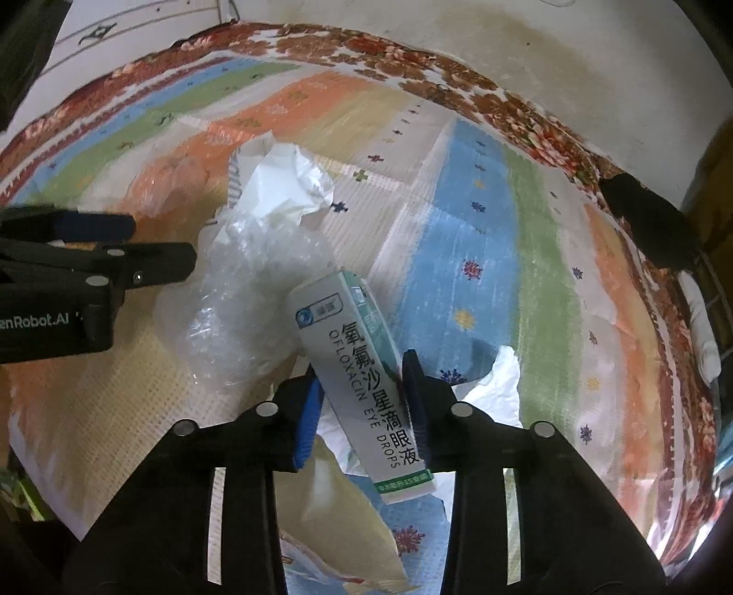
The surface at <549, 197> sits 43.9 cm from the camera.
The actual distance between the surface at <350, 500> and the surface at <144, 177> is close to 36.2 cm.
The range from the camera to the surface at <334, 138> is 33.9 cm.
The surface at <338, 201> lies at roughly 26.9 cm from the camera.
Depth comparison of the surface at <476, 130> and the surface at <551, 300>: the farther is the surface at <476, 130>.
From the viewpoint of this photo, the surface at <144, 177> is 22.8 cm away.
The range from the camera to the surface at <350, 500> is 13.1 cm.
